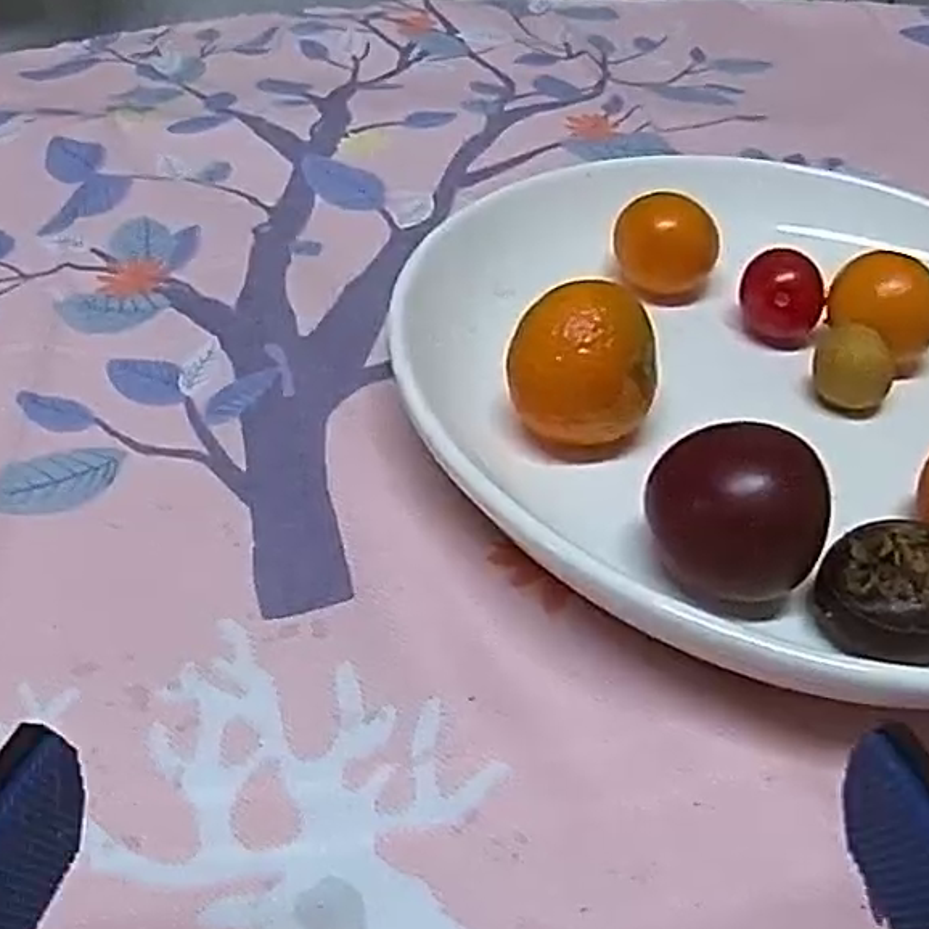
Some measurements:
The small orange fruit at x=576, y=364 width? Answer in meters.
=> 0.038 meters
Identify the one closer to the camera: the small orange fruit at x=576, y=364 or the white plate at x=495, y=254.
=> the small orange fruit
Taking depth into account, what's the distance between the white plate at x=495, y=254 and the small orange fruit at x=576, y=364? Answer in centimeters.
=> 9.0 centimeters
